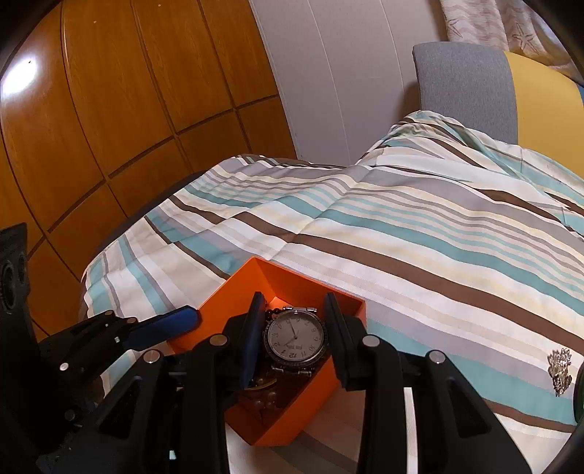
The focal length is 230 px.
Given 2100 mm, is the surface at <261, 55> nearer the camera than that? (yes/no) yes
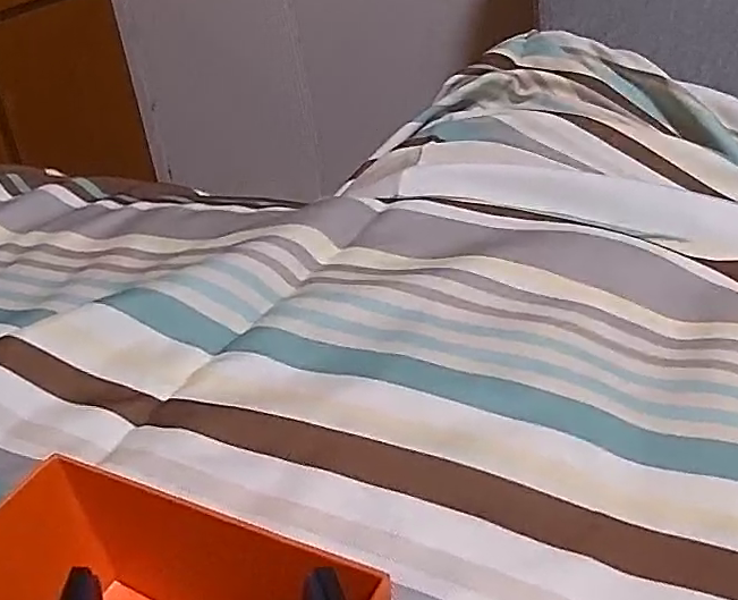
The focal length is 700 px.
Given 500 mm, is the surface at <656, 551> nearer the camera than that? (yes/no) yes
